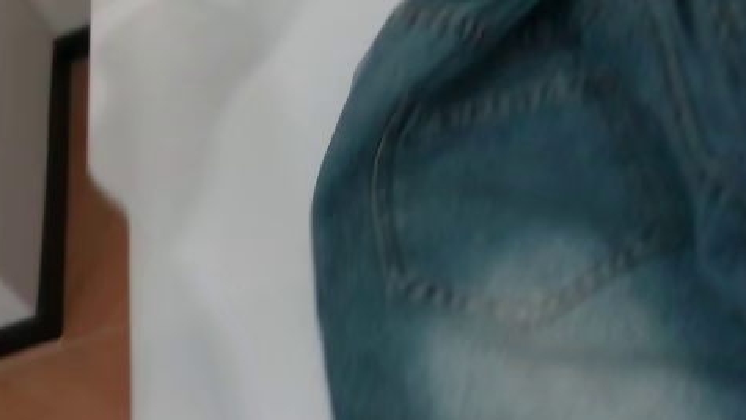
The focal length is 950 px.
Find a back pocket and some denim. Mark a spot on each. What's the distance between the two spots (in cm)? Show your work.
Back pocket: at (515, 197), depth ≈ 40.0 cm
Denim: at (561, 213), depth ≈ 38.8 cm
Gap in the image plane ≈ 1.8 cm
Depth gap = 40.0 - 38.8 = 1.2 cm
Total distance = √(gap in the image plane² + depth gap²) = √(1.8² + 1.2²) = 2.2 cm
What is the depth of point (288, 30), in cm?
53.8
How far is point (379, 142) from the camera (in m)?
0.429
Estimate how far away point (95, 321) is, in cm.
152.4
